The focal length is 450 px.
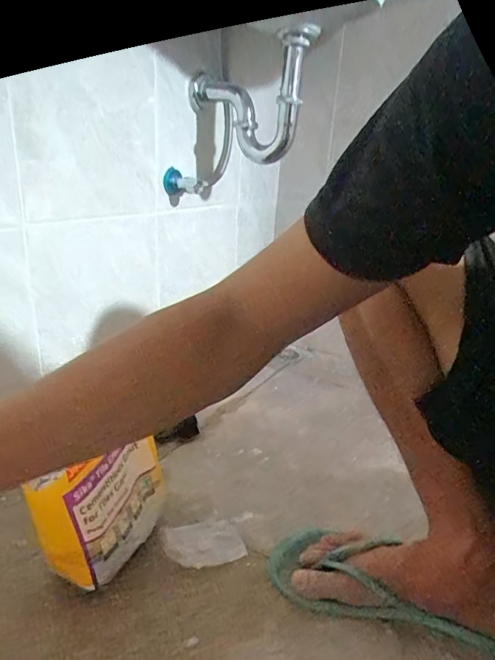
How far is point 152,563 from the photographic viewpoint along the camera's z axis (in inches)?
20.77

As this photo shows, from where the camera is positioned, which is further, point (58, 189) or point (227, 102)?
point (227, 102)

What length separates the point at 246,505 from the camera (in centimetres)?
64.5

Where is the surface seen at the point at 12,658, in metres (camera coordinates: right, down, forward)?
(-0.219, 0.306, 0.423)

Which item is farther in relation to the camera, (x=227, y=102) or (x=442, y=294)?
(x=227, y=102)

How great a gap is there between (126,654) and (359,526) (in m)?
0.326

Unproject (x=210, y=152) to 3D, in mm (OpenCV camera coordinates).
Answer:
(-80, -383, 978)

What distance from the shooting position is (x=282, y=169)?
47.62 inches

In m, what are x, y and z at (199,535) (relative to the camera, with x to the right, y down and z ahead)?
(-0.060, 0.258, 0.569)

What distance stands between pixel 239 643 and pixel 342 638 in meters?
0.107

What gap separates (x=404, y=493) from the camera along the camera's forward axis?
665 mm

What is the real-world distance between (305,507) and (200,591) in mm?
194

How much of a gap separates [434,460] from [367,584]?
154mm

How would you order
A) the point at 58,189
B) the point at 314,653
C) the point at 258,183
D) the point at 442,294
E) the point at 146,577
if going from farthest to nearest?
the point at 258,183 > the point at 58,189 > the point at 146,577 > the point at 314,653 > the point at 442,294

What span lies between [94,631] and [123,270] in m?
0.613

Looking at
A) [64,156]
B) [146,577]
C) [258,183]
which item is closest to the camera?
[146,577]

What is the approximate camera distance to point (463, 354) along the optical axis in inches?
16.51

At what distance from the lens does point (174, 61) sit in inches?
30.30

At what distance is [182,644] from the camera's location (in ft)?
1.492

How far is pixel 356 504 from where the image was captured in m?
0.650

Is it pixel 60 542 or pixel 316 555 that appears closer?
pixel 60 542

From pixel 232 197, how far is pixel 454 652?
0.893 meters

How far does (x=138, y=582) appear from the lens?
506 mm
